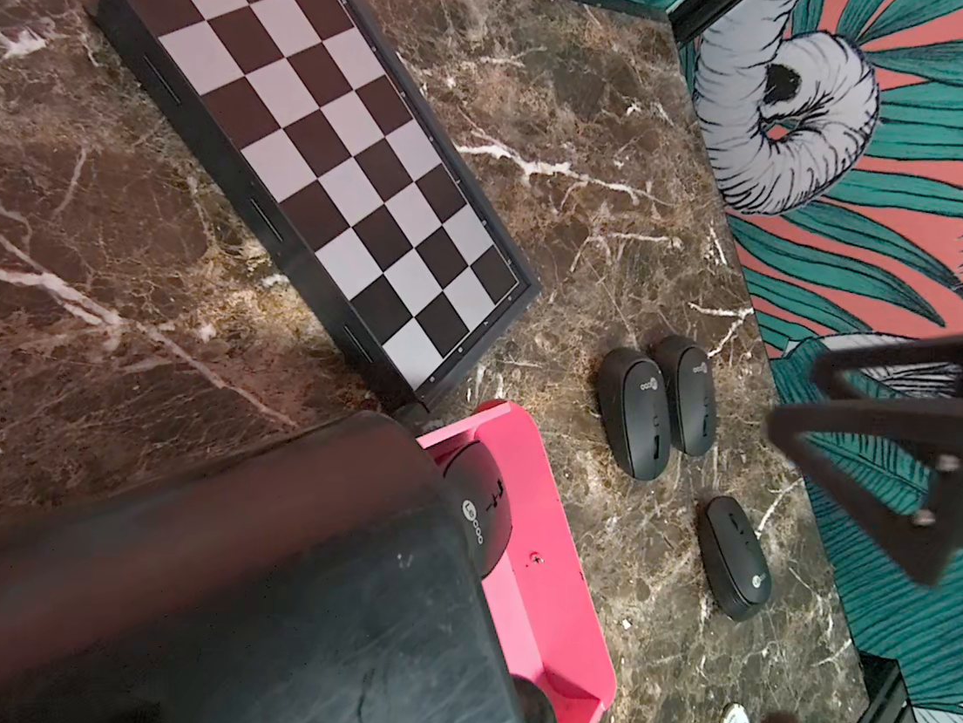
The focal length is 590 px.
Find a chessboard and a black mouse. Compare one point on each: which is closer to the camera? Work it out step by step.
Chessboard: pixel (287, 70), depth ~ 30.3 cm
Black mouse: pixel (630, 378), depth ~ 43.5 cm
Compare the depths: 30.3 < 43.5
Answer: chessboard
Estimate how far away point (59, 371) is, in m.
0.255
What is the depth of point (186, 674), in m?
0.102
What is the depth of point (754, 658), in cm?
51.5
